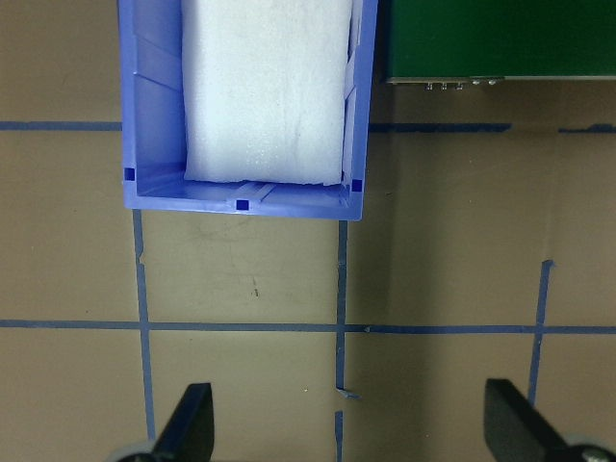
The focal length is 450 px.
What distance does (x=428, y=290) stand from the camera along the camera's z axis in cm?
53.4

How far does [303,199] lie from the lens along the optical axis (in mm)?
403

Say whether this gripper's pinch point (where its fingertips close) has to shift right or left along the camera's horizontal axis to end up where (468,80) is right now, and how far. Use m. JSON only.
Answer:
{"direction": "right", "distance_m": 0.136}

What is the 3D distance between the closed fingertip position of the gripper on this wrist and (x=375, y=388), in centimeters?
43.0

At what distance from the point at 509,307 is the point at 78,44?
1.892 feet

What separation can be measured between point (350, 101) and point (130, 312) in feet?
1.197

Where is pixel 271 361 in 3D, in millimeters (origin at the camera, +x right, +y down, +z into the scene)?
(-48, 160, 555)

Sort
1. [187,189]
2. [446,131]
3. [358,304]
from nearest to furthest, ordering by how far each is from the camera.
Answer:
[187,189] < [446,131] < [358,304]

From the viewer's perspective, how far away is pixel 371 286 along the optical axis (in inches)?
21.03

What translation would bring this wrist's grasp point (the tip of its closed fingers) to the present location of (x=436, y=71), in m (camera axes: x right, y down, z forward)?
(0.105, -0.207, 0.255)

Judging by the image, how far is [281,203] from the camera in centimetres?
37.9

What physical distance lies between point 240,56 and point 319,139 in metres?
0.115

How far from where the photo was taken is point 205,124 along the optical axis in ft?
1.522

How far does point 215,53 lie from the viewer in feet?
1.478

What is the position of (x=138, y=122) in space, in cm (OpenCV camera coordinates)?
(-14.4, -9.2, 37.3)

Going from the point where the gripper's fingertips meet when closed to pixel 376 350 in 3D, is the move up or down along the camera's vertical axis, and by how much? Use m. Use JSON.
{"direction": "down", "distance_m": 0.088}

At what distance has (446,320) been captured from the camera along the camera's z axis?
1.777ft

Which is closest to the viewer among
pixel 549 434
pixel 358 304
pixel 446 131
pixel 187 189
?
pixel 549 434

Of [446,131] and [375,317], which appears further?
[375,317]

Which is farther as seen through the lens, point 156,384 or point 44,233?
point 156,384

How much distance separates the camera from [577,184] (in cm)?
50.7

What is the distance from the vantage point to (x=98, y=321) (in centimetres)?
54.9

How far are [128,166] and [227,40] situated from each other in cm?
17.2

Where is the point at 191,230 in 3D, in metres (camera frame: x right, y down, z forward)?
(-0.140, -0.003, 0.524)

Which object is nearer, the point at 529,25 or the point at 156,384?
the point at 529,25

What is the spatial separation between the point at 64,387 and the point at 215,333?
21.1 centimetres

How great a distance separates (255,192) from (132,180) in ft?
0.349
